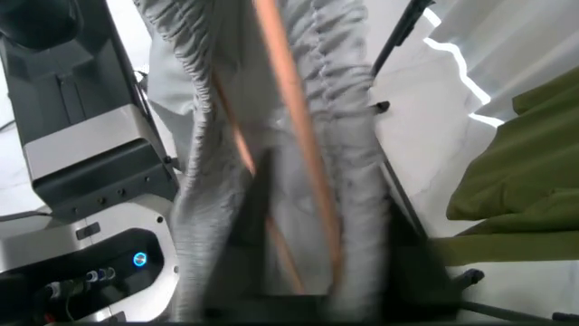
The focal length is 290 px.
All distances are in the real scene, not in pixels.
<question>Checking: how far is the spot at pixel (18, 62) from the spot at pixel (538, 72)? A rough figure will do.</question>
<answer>Roughly 57 inches.</answer>
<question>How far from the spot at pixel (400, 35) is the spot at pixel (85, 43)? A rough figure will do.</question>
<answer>27 inches or so.</answer>
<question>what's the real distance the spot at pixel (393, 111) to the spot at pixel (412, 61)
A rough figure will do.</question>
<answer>They're about 12 inches apart.</answer>
